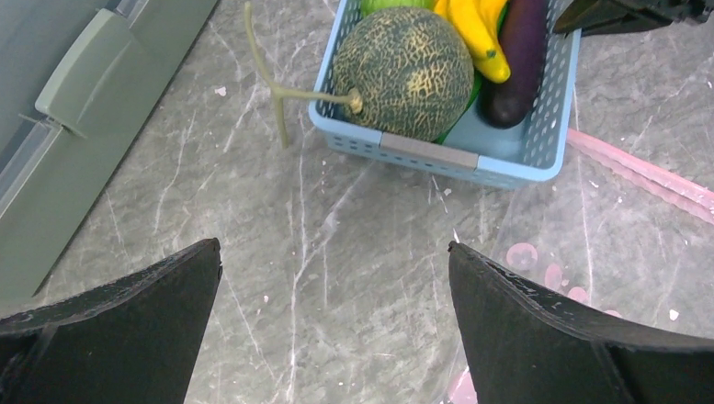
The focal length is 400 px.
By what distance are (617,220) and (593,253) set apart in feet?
0.150

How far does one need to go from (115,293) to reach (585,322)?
0.335ft

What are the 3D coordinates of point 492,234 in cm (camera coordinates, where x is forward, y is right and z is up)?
(39.5, 13.4, -3.2)

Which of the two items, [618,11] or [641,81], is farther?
[641,81]

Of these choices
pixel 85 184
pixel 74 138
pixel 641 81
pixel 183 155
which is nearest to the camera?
pixel 74 138

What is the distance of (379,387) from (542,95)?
307mm

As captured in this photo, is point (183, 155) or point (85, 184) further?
point (183, 155)

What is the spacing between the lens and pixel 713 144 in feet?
1.411

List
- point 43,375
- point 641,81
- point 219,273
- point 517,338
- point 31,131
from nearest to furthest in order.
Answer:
1. point 43,375
2. point 517,338
3. point 219,273
4. point 31,131
5. point 641,81

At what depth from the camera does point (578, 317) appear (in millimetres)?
80

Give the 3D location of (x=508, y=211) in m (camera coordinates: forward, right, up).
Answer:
(0.401, 0.152, -0.010)

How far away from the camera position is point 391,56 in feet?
0.984

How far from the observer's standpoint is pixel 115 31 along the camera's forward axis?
11.35 inches

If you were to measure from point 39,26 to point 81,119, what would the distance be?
65mm

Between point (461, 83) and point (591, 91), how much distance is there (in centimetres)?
21.8

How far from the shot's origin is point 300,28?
44.2cm

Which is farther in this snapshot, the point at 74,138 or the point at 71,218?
the point at 71,218

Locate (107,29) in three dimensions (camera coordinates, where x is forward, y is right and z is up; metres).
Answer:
(0.282, -0.182, 0.125)

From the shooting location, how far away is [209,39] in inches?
17.05

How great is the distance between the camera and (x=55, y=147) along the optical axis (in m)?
0.288

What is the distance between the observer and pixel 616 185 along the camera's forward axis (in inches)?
16.28

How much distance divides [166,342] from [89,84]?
0.862 feet

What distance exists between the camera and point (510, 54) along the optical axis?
1.227 ft
